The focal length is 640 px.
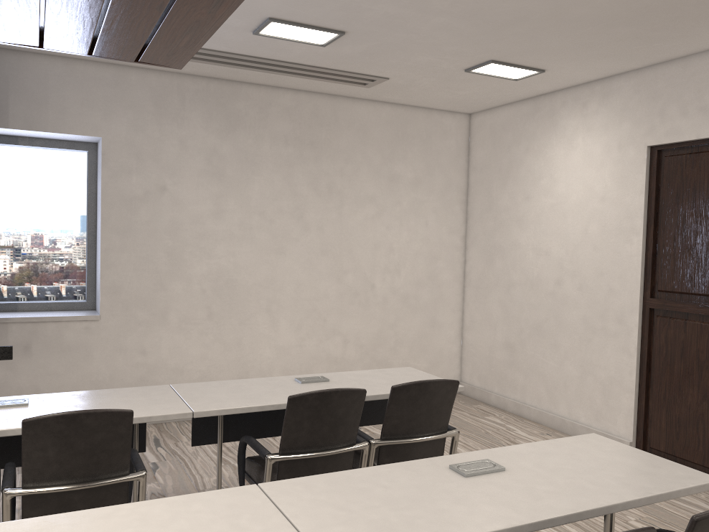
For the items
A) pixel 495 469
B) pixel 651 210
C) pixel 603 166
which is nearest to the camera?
pixel 495 469

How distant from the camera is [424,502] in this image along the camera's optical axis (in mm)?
1948

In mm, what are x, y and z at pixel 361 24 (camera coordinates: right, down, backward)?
(43, -1508, -3990)

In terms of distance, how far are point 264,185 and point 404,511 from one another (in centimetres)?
417

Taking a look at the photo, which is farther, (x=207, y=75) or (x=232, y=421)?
(x=207, y=75)

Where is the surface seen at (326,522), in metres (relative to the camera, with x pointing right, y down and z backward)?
(-0.08, 0.72, -1.79)

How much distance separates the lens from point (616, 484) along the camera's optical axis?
7.04ft

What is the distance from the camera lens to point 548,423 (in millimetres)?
5564

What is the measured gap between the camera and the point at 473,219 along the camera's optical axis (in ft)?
21.6

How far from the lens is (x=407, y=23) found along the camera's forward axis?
394 centimetres

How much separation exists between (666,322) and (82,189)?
4757 mm

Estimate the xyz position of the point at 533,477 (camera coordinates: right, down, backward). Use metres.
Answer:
(0.62, 0.73, -2.19)

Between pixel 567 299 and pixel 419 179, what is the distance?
6.25 feet

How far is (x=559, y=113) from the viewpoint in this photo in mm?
5524

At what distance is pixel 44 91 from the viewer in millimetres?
4853

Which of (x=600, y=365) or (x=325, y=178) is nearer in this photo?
(x=600, y=365)

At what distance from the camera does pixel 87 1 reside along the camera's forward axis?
2439mm

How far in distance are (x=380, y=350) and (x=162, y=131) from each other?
9.44 ft

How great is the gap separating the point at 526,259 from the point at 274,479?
3.73 metres

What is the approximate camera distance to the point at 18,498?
3.74 meters

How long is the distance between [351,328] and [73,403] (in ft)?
11.3

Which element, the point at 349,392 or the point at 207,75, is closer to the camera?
the point at 349,392

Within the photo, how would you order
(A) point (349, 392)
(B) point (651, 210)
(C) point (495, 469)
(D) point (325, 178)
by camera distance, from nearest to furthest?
(C) point (495, 469), (A) point (349, 392), (B) point (651, 210), (D) point (325, 178)
